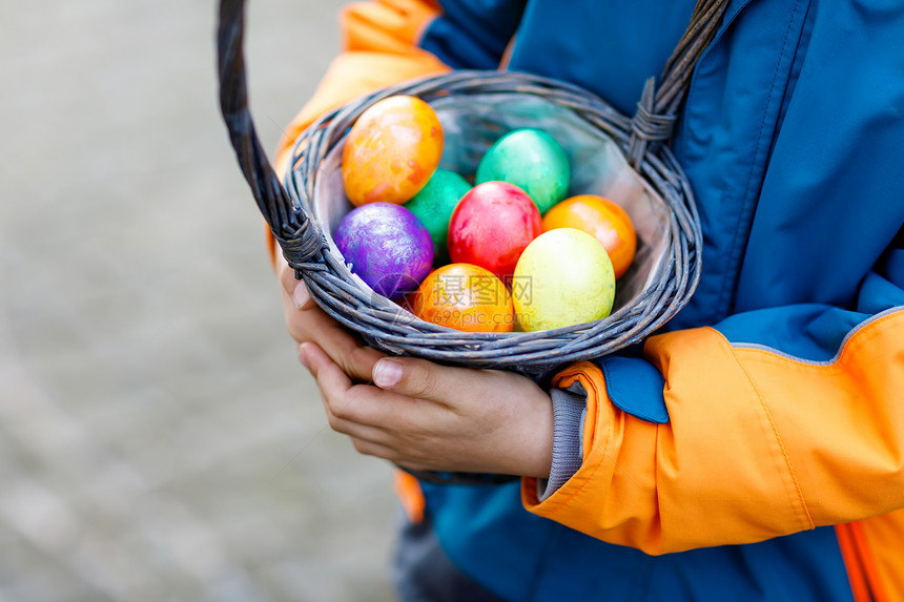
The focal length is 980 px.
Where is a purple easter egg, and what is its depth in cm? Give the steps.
Position in the image: (386, 247)
Edges: (348, 213), (422, 279)
Span in the image = sqrt((422 - 348)^2 + (279 - 213)^2) = 99 px
True span ≈ 4.7 cm
Depth = focal length * true span / span in the image = 980 * 4.7 / 99 = 46.5 cm
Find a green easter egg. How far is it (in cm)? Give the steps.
Position in the image: (438, 207)
Edges: (434, 262), (445, 169)
Span in the image = sqrt((445 - 434)^2 + (262 - 169)^2) = 94 px
True span ≈ 4.9 cm
Depth = focal length * true span / span in the image = 980 * 4.9 / 94 = 51.1 cm
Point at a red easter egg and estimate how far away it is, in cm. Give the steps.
Position in the image: (493, 227)
Edges: (459, 263), (526, 192)
Span in the image = sqrt((526 - 459)^2 + (263 - 192)^2) = 98 px
True span ≈ 4.7 cm
Depth = focal length * true span / span in the image = 980 * 4.7 / 98 = 47.0 cm
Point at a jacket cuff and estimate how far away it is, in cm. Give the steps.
Position in the image: (565, 438)
Edges: (546, 498), (575, 383)
Span in the image = sqrt((575 - 546)^2 + (498 - 383)^2) = 119 px
True span ≈ 5.2 cm
Depth = focal length * true span / span in the image = 980 * 5.2 / 119 = 42.8 cm
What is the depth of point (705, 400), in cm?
41.2
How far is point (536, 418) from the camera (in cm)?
43.8
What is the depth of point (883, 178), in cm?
40.9
